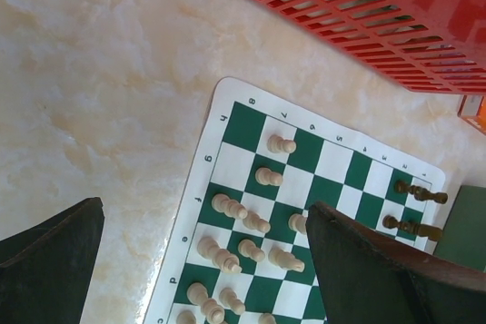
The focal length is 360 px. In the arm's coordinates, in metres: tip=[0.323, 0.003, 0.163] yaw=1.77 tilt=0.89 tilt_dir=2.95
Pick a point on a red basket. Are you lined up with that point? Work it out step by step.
Red basket: at (401, 9)
Spot straight below the gripper: (125, 178)
Offset right in the picture: about 0.158 m
Offset up in the picture: about 0.115 m
Picture right, in the arm's axes = (cos(yaw), sin(yaw)) = (cos(1.77), sin(1.77)) = (-0.198, 0.980)
Picture up, in the arm's axes = (-sin(yaw), cos(yaw)) = (-0.980, -0.198)
Move = offset right * picture right + offset up * picture up = 0.158 * (-0.198, 0.980) + 0.115 * (-0.980, -0.198) = (-0.144, 0.132) m
New position = tip + move = (0.323, 0.003) + (-0.144, 0.132) = (0.179, 0.135) m
Length of the move = sqrt((-0.144)^2 + 0.132^2) = 0.195 m
Lined up (within 0.02 m)? 0.195 >= 0.02, so no
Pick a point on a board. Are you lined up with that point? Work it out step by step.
Board: at (342, 168)
Spot straight below the gripper: (125, 178)
Offset right in the picture: about 0.226 m
Offset up in the picture: about -0.001 m
Picture right, in the arm's axes = (cos(yaw), sin(yaw)) = (cos(1.77), sin(1.77)) = (-0.198, 0.980)
Picture up, in the arm's axes = (-sin(yaw), cos(yaw)) = (-0.980, -0.198)
Move = offset right * picture right + offset up * picture up = 0.226 * (-0.198, 0.980) + (-0.001) * (-0.980, -0.198) = (-0.044, 0.222) m
New position = tip + move = (0.323, 0.003) + (-0.044, 0.222) = (0.279, 0.225) m
Length of the move = sqrt((-0.044)^2 + 0.222^2) = 0.226 m
Lined up (within 0.02 m)? 0.226 >= 0.02, so no
